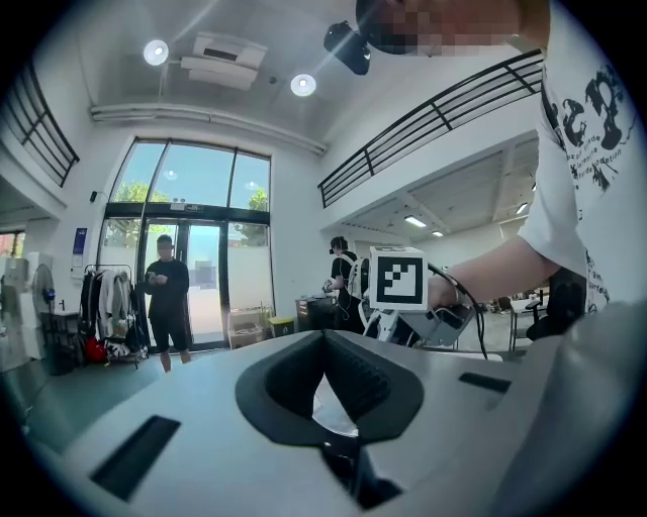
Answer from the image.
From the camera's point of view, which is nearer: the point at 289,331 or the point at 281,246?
the point at 289,331

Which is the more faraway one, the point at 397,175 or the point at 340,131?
the point at 340,131

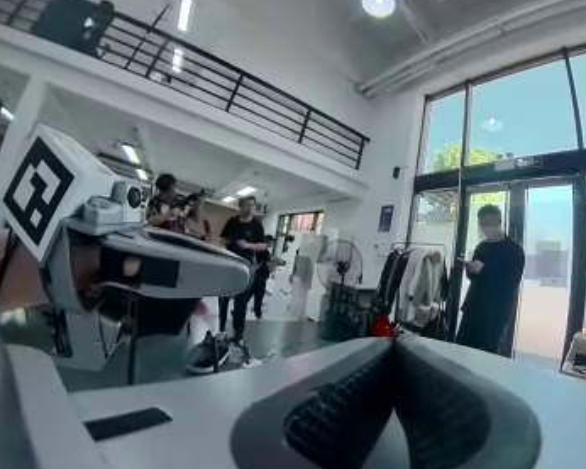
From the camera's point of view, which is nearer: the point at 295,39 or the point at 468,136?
the point at 468,136

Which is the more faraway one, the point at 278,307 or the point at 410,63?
the point at 278,307

